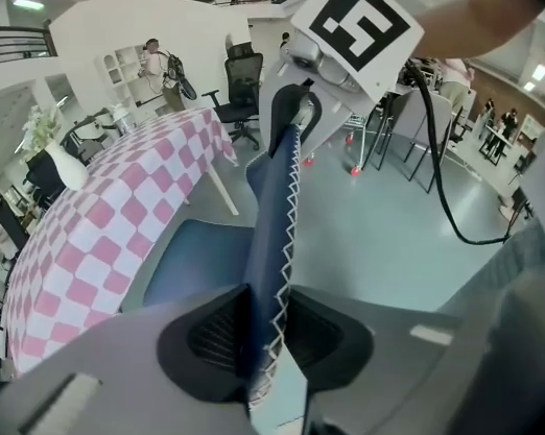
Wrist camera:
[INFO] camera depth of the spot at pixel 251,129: 198 cm
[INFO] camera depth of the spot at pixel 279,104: 15 cm
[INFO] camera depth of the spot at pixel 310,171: 139 cm
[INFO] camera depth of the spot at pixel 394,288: 77 cm
